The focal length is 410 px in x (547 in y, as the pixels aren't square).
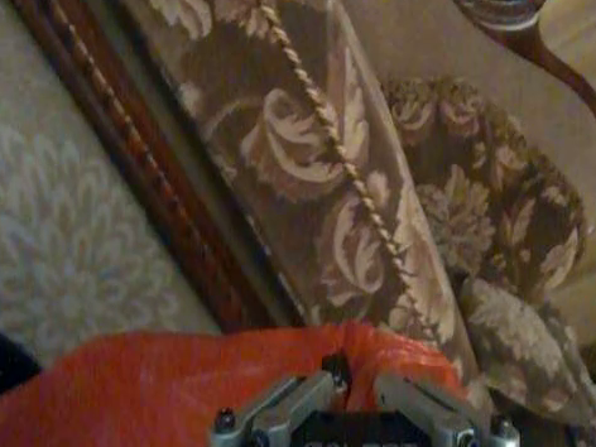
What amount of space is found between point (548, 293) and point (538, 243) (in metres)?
0.182

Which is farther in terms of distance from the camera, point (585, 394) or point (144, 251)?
point (585, 394)

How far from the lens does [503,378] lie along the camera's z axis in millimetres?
1030

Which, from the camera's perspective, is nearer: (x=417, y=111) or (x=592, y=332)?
(x=417, y=111)

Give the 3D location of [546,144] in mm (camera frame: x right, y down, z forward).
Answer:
(899, -216, 1426)

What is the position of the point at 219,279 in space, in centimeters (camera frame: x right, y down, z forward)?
(-14.6, 7.8, 78.1)

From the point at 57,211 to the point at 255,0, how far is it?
1.357 feet

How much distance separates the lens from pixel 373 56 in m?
1.279

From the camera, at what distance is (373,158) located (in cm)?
61.2

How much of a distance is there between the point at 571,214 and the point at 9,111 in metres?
1.514

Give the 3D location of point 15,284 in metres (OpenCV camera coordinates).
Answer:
(-0.388, 0.063, 0.592)

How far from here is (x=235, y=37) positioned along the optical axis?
0.530m

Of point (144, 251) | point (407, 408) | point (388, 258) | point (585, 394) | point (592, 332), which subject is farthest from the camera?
point (592, 332)

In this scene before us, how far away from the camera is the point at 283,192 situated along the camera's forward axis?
0.599 metres

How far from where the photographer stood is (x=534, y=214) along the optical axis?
1.294 meters

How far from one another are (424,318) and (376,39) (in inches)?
31.60

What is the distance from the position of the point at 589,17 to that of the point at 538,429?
1530 millimetres

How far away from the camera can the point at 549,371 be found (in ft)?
3.528

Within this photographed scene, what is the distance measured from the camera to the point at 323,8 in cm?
56.9

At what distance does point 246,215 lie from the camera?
2.042 feet

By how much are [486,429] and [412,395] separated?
29 mm

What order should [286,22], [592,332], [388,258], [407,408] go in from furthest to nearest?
[592,332] → [388,258] → [286,22] → [407,408]

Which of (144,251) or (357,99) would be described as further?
(144,251)
